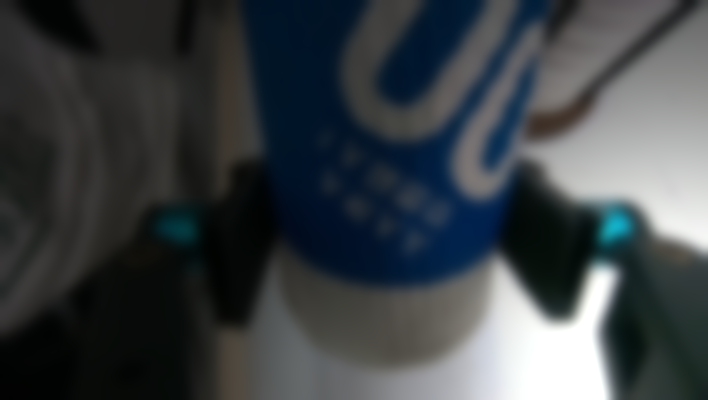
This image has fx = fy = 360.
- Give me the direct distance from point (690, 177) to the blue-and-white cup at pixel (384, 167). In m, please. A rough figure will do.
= 0.26
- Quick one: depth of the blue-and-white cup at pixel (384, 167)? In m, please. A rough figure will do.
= 0.07
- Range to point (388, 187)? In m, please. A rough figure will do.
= 0.07
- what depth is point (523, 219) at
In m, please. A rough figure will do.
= 0.09
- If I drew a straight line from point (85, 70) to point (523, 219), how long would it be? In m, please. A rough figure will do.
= 0.32
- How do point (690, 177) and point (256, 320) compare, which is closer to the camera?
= point (256, 320)
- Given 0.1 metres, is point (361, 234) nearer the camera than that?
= yes
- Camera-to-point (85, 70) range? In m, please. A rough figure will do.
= 0.27
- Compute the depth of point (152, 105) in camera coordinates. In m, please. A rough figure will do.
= 0.31
